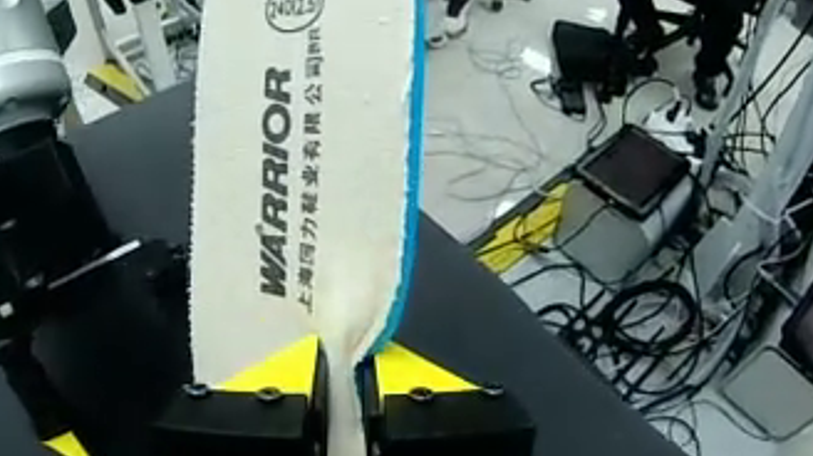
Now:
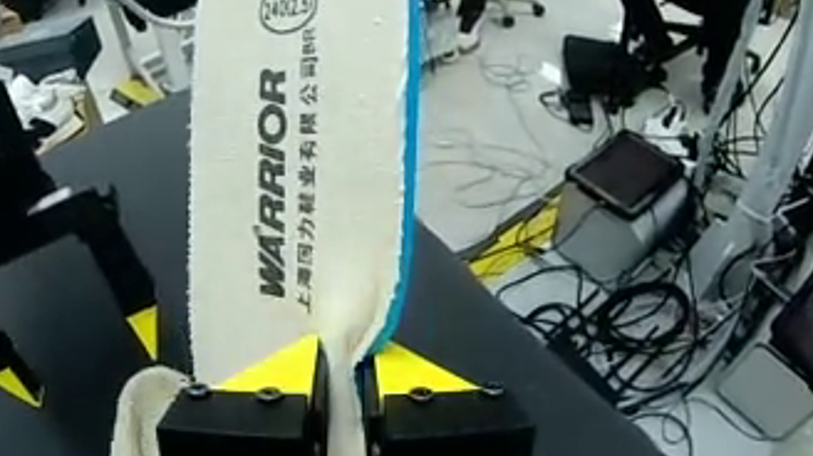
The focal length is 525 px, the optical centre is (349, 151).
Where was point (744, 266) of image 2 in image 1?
[750, 266]
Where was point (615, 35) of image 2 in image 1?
[606, 23]
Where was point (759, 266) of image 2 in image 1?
[765, 266]
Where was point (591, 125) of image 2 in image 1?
[583, 114]
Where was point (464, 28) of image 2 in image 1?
[452, 12]
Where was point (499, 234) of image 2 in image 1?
[495, 229]
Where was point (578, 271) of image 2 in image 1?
[580, 270]
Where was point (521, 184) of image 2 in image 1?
[516, 177]
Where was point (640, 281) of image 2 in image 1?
[643, 280]
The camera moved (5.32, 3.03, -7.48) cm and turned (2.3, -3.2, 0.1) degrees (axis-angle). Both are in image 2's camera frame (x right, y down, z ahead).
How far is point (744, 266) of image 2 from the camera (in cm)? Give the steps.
In image 1: (750, 266)
Lens distortion: too large to triangulate
Depth by eye: about 88.3 cm
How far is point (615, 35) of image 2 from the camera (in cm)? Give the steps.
In image 1: (606, 23)
Lens distortion: too large to triangulate
Depth by eye: about 228.0 cm
